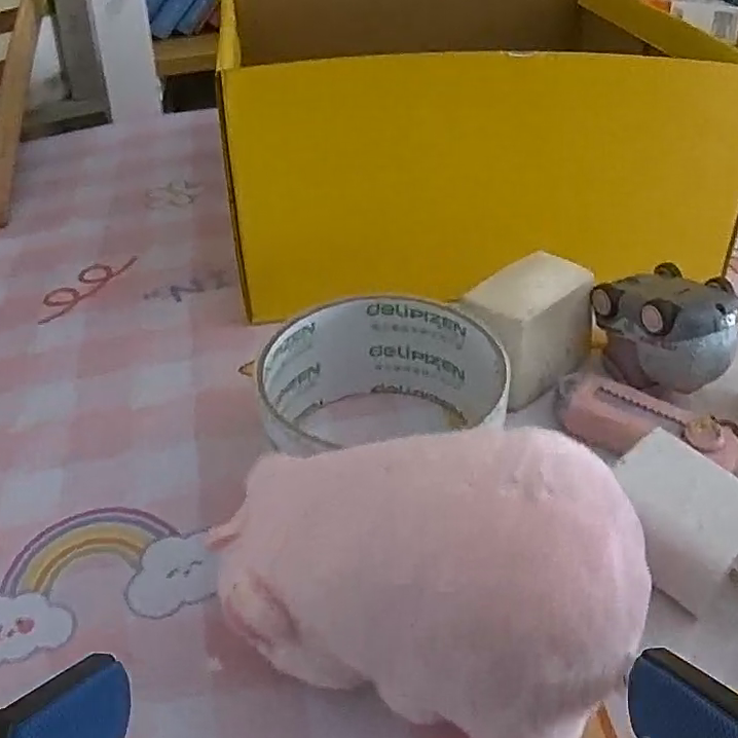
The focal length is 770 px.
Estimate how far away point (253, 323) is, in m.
0.33
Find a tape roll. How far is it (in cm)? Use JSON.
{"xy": [385, 381], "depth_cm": 29.7}
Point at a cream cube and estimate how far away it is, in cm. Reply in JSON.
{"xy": [534, 325], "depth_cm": 27.0}
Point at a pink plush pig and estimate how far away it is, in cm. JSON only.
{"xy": [442, 577], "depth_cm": 16.4}
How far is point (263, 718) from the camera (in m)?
0.21
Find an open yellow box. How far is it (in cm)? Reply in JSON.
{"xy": [483, 176], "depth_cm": 29.5}
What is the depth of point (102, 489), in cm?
26.7
